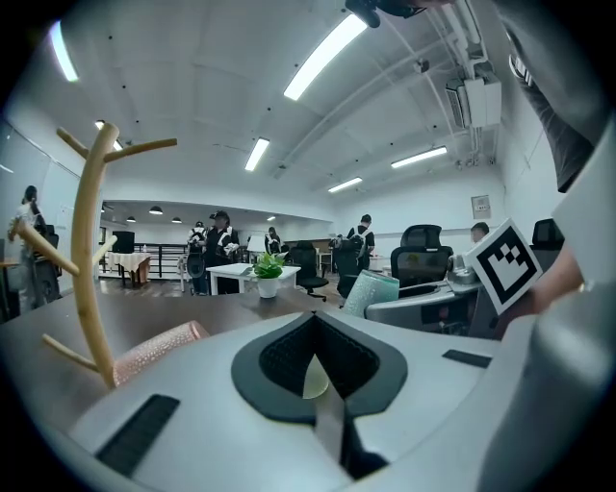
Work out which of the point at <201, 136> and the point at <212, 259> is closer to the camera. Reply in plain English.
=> Of the point at <201, 136> and the point at <212, 259>, the shallower in depth is the point at <212, 259>.
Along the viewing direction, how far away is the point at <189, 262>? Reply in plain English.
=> The depth of the point at <189, 262> is 2.17 meters.
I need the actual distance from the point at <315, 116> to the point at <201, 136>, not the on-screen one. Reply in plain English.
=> Straight-line distance, the point at <315, 116> to the point at <201, 136>: 2.75 meters.
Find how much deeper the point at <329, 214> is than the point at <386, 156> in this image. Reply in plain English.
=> The distance from the camera to the point at <329, 214> minus the distance to the point at <386, 156> comes out to 2.96 meters.
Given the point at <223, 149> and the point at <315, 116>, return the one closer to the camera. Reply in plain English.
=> Of the two, the point at <223, 149> and the point at <315, 116>, the one nearest the camera is the point at <315, 116>.
